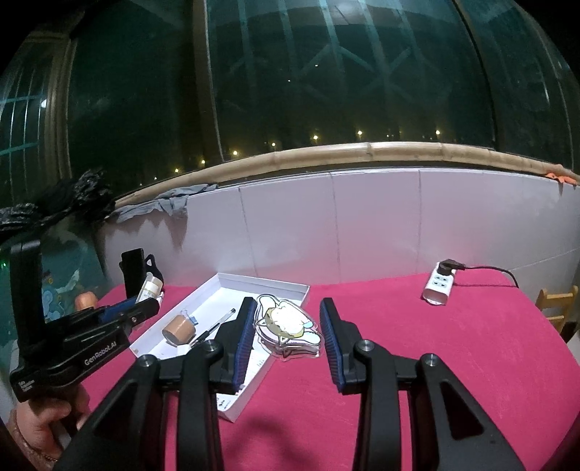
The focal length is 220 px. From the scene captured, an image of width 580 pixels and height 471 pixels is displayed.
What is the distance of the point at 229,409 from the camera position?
8.42 inches

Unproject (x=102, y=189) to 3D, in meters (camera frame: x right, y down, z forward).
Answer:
(-0.563, -0.167, 0.489)

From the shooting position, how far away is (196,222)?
0.504 metres

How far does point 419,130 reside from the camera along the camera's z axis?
0.540m

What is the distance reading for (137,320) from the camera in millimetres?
160

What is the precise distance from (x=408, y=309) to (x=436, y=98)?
659 mm

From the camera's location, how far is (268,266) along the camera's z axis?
52.0 centimetres

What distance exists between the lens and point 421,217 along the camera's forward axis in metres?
0.429

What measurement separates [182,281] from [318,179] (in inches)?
17.68

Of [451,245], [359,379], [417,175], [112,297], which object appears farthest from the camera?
[112,297]

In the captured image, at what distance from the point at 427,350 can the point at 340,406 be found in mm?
164

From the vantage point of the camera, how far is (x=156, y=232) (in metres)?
0.530

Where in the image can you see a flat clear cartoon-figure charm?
[288,328]

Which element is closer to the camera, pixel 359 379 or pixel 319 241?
pixel 359 379

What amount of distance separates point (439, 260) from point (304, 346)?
503mm

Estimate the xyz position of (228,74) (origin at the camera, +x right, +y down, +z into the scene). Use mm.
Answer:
(-186, -536, 537)

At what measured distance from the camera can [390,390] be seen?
49mm

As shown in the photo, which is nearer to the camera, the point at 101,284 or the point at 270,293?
the point at 270,293
